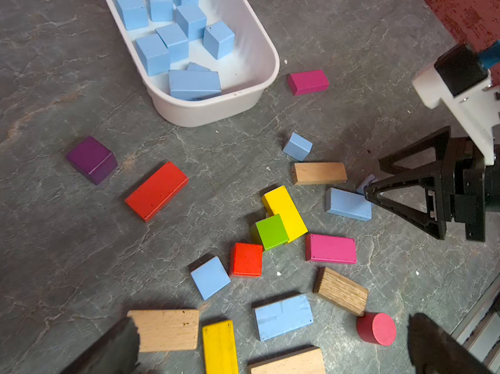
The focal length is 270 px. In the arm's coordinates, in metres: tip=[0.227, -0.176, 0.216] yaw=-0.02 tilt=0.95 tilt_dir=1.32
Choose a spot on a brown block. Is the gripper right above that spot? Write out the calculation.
Brown block: at (340, 290)
Where the gripper would land: (211, 318)
Offset right in the image: about 0.141 m
Offset up in the image: about 0.026 m
Image right, in the arm's axes = (cos(yaw), sin(yaw)) = (cos(-0.02), sin(-0.02)) = (1.000, -0.020)
Image up, in the arm's axes = (-sin(yaw), cos(yaw)) = (0.020, 1.000)
Move = offset right * image right + offset up * image up = 0.141 * (1.000, -0.020) + 0.026 * (0.020, 1.000) = (0.142, 0.023) m
Goal = tip + move = (0.227, -0.176) + (0.142, 0.023) = (0.369, -0.153) m
Distance to move = sqrt(0.142^2 + 0.023^2) = 0.144 m
Lined up (within 0.02 m)? 0.144 >= 0.02, so no
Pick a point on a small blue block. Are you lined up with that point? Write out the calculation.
Small blue block: at (285, 315)
Where the gripper would land: (211, 318)
Offset right in the image: about 0.075 m
Offset up in the image: about 0.002 m
Image right, in the arm's axes = (cos(yaw), sin(yaw)) = (cos(-0.02), sin(-0.02)) = (1.000, -0.020)
Image up, in the arm's axes = (-sin(yaw), cos(yaw)) = (0.020, 1.000)
Move = offset right * image right + offset up * image up = 0.075 * (1.000, -0.020) + 0.002 * (0.020, 1.000) = (0.075, 0.001) m
Goal = tip + move = (0.227, -0.176) + (0.075, 0.001) = (0.302, -0.175) m
Distance to move = sqrt(0.075^2 + 0.001^2) = 0.075 m
Lined up (within 0.02 m)? 0.075 >= 0.02, so no
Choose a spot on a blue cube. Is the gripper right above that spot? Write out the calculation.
Blue cube: at (150, 46)
Where the gripper would land: (211, 318)
Offset right in the image: about -0.103 m
Offset up in the image: about 0.279 m
Image right, in the arm's axes = (cos(yaw), sin(yaw)) = (cos(-0.02), sin(-0.02)) = (1.000, -0.020)
Image up, in the arm's axes = (-sin(yaw), cos(yaw)) = (0.020, 1.000)
Move = offset right * image right + offset up * image up = -0.103 * (1.000, -0.020) + 0.279 * (0.020, 1.000) = (-0.097, 0.281) m
Goal = tip + move = (0.227, -0.176) + (-0.097, 0.281) = (0.130, 0.105) m
Distance to move = sqrt((-0.097)^2 + 0.281^2) = 0.297 m
Lined up (within 0.02 m)? 0.297 >= 0.02, so no
